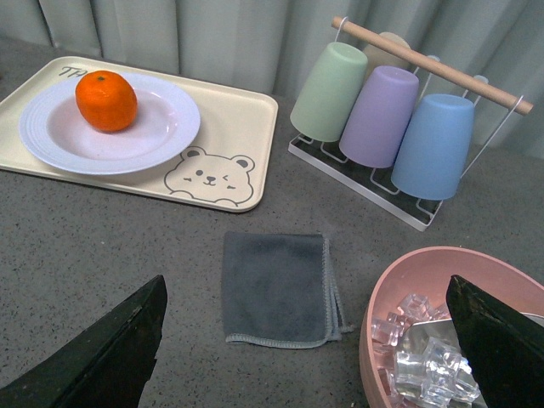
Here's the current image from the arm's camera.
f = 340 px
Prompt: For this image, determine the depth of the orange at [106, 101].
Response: 0.438 metres.

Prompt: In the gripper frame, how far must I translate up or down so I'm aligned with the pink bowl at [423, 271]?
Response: 0.139 metres down.

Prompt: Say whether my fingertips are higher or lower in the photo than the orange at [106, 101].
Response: Lower.

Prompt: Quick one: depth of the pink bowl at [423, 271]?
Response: 0.315 metres.

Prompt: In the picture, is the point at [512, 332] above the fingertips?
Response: No.

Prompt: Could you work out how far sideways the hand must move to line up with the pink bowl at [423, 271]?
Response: 0.133 metres right.

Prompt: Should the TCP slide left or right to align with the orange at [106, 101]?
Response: Left.

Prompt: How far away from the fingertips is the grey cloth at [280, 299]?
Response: 0.253 metres.

